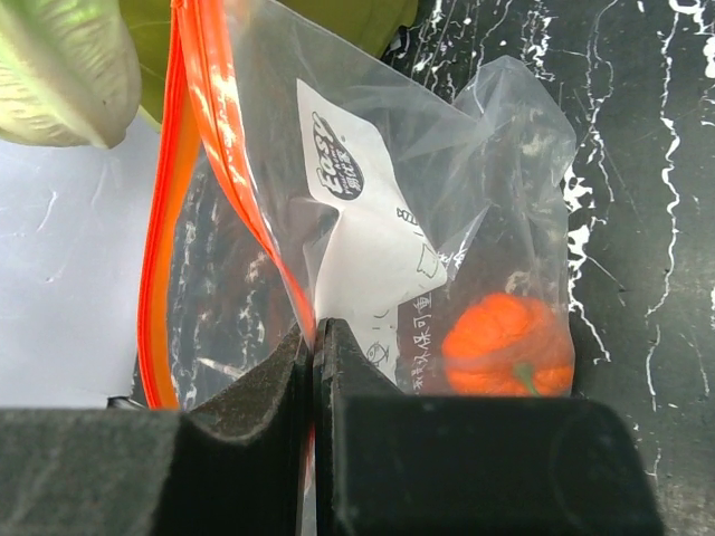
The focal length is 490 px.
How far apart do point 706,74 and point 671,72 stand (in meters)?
0.020

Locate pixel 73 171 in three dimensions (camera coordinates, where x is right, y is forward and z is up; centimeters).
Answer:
(-40.6, 67.6, 13.8)

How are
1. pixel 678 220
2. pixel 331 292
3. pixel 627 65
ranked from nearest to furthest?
pixel 331 292
pixel 678 220
pixel 627 65

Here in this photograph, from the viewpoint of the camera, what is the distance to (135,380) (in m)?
0.718

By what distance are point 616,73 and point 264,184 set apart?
33.6 centimetres

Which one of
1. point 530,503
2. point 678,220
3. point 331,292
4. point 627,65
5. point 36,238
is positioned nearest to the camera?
point 530,503

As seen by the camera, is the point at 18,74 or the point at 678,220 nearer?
the point at 18,74

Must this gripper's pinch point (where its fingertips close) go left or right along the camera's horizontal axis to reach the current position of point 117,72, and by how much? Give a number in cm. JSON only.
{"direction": "left", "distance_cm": 9.6}

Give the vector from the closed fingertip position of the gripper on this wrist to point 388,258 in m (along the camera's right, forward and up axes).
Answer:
(0.023, 0.011, 0.022)

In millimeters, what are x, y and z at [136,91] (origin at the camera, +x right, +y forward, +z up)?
(-107, 232, 86)

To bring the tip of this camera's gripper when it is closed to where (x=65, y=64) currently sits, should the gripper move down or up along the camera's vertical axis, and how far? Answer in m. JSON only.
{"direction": "up", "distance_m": 0.104}

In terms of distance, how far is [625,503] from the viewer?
0.030 m

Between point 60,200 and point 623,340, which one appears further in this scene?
point 60,200

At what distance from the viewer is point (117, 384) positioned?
0.741 metres

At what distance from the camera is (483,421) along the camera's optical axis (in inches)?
1.33

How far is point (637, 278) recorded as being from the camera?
32.4cm

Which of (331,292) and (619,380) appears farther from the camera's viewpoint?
(619,380)

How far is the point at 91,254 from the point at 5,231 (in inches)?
4.41

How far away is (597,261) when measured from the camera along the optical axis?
341 mm

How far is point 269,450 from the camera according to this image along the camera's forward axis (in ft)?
0.215

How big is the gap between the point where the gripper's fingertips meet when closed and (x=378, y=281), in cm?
2.5

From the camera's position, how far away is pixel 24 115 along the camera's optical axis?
0.673ft

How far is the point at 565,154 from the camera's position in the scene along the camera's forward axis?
0.365 m

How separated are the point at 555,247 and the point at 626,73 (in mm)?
133

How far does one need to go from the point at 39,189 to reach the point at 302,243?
66.9 cm

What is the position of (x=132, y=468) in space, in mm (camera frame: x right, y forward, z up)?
(-15, 31, -13)

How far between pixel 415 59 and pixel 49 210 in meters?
0.530
